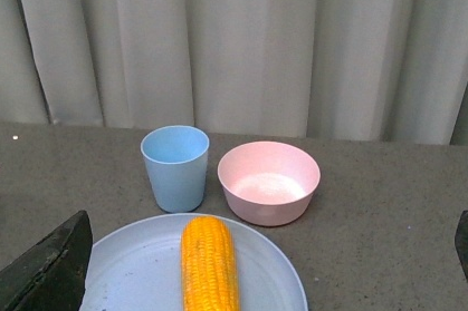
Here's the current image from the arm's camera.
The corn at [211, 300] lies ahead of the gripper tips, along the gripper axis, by 16.8 cm.
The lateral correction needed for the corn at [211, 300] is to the left.
